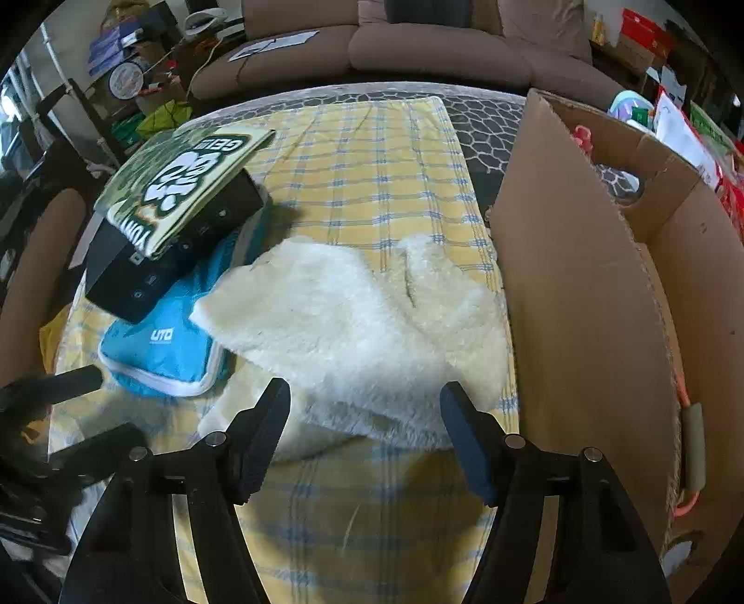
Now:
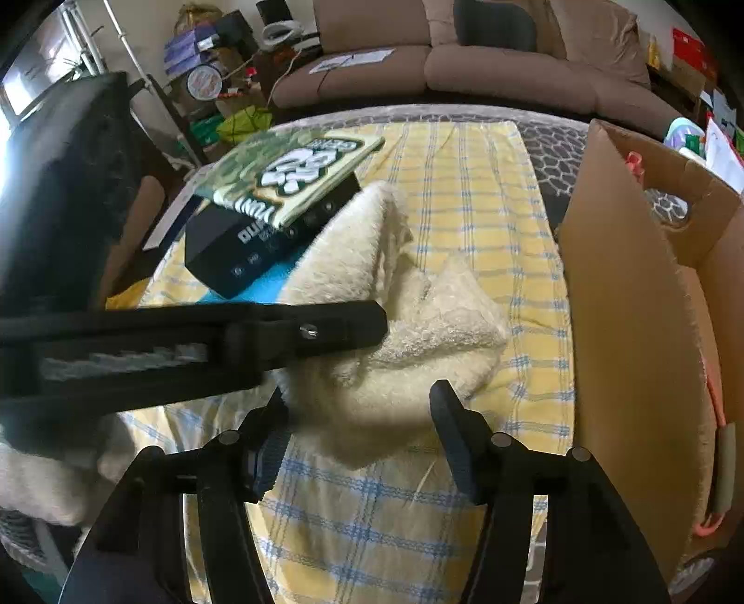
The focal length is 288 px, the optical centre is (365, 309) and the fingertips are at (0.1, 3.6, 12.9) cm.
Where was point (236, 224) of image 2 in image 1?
[127, 246]
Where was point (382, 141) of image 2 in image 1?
[271, 134]
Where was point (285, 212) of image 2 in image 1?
[159, 235]
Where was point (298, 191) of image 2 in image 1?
[174, 208]
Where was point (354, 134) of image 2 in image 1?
[251, 126]
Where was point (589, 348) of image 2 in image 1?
[531, 345]
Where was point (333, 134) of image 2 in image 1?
[224, 130]
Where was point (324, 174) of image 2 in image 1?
[202, 184]
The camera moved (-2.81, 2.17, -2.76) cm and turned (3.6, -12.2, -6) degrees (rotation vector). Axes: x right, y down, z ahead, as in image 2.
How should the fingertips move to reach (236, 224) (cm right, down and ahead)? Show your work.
In image 1: (127, 246)
Lens distortion: too large to triangulate
Depth ≈ 23.3 cm
Right of the camera ≈ -11.6 cm
Down from the camera ≈ -7.7 cm
Offset = (right, down, depth) − fingertips = (-11.6, -7.7, 23.3) − (0.1, 3.6, 12.9) = (-11.7, -11.3, 10.4) cm
Between the fingers? no
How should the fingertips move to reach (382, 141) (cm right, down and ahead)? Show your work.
In image 1: (271, 134)
Lens distortion: too large to triangulate
Depth ≈ 21.0 cm
Right of the camera ≈ 1.4 cm
Down from the camera ≈ -14.0 cm
Offset = (right, down, depth) − fingertips = (1.4, -14.0, 21.0) − (0.1, 3.6, 12.9) = (1.3, -17.6, 8.1) cm
Between the fingers? no
